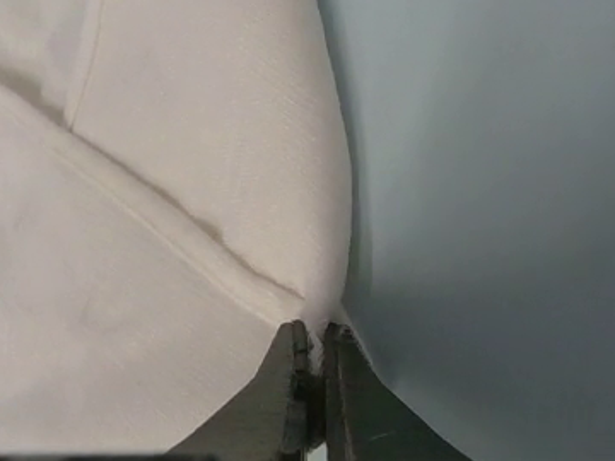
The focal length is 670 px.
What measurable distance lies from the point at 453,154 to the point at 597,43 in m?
0.031

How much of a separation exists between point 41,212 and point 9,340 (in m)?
0.065

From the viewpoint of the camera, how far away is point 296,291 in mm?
150

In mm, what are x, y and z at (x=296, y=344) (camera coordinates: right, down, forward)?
(-2, 22, 126)

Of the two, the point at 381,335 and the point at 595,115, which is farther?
the point at 381,335

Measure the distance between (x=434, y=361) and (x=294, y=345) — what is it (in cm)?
2.8

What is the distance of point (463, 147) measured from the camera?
0.399 feet

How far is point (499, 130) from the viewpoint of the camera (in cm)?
11.6

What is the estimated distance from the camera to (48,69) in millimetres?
228

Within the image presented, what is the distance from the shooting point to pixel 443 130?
0.124 metres

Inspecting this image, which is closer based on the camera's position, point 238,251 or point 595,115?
point 595,115

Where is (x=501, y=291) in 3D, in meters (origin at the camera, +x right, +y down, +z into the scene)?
(0.035, 0.011, 0.118)

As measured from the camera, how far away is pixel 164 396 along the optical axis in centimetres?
19.1

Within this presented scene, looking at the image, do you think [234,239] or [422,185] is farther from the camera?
[234,239]

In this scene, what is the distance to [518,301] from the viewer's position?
0.116 metres

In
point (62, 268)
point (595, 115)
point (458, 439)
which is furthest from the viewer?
point (62, 268)

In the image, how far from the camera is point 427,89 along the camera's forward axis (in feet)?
0.413

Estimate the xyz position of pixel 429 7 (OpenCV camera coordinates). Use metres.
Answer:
(0.023, -0.041, 0.124)

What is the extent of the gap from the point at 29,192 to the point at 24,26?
0.190 ft

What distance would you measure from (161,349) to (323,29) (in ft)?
0.326

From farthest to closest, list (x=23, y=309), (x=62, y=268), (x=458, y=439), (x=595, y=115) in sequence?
(x=23, y=309) > (x=62, y=268) > (x=458, y=439) > (x=595, y=115)

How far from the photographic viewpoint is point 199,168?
17.4cm

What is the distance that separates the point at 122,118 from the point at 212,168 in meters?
0.044
